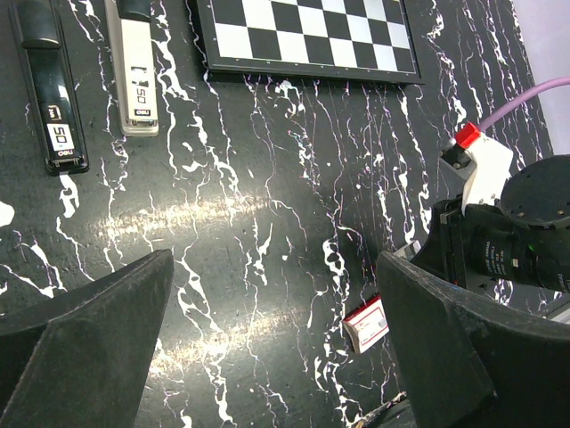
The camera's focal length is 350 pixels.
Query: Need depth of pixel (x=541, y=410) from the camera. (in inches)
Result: approximately 2.4 inches
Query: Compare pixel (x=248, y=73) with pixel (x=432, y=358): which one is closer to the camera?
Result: pixel (x=432, y=358)
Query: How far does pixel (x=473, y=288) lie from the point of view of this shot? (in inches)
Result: approximately 13.1 inches
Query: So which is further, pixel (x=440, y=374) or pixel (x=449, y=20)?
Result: pixel (x=449, y=20)
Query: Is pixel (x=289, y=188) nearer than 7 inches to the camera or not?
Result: no
